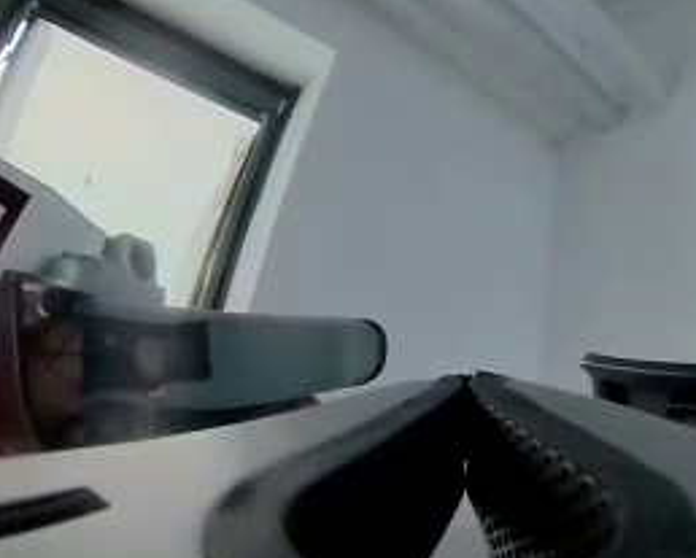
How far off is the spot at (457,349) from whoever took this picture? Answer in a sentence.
The z-distance from the camera to the spot at (457,349) is 47.5 in.
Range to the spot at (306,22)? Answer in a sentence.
The distance from the camera to the spot at (306,22) is 39.8 in.
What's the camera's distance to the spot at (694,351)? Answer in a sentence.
As far as I can tell, the spot at (694,351) is 36.4 in from the camera.
